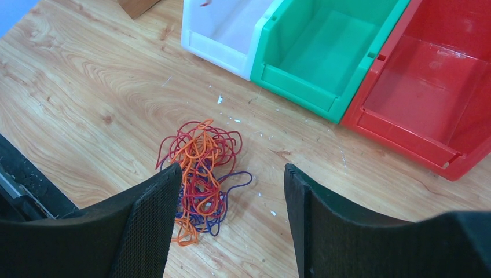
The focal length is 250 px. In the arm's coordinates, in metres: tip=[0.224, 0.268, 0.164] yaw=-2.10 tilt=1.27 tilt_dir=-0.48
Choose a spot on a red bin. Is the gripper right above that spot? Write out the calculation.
Red bin: pixel (420, 108)
Spot straight below the gripper: (261, 205)
Offset right in the picture ≈ 0.193 m
Offset up in the picture ≈ 0.106 m
Picture right, in the arm's axes = (cos(yaw), sin(yaw)) = (cos(-2.10), sin(-2.10)) = (-0.505, -0.863)
Picture up, in the arm's axes = (-sin(yaw), cos(yaw)) = (0.863, -0.505)
Move = offset right × picture right + offset up × picture up = 0.193 × (-0.505, -0.863) + 0.106 × (0.863, -0.505) = (-0.006, -0.220) m
Target = tip + move = (0.224, 0.268) + (-0.006, -0.220) = (0.218, 0.048) m
Distance to move = √((-0.006)² + (-0.220)²) = 0.220 m
Lined up (within 0.02 m)? 0.220 ≥ 0.02, so no
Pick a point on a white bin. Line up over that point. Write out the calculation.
White bin: pixel (224, 24)
Spot straight below the gripper: (261, 205)
Offset right in the picture ≈ -0.049 m
Offset up in the picture ≈ 0.275 m
Picture right, in the arm's axes = (cos(yaw), sin(yaw)) = (cos(-2.10), sin(-2.10)) = (-0.505, -0.863)
Picture up, in the arm's axes = (-sin(yaw), cos(yaw)) = (0.863, -0.505)
Move = offset right × picture right + offset up × picture up = -0.049 × (-0.505, -0.863) + 0.275 × (0.863, -0.505) = (0.262, -0.097) m
Target = tip + move = (0.224, 0.268) + (0.262, -0.097) = (0.486, 0.171) m
Distance to move = √(0.262² + (-0.097)²) = 0.279 m
Lined up to begin with (within 0.02 m)? 0.279 ≥ 0.02, so no
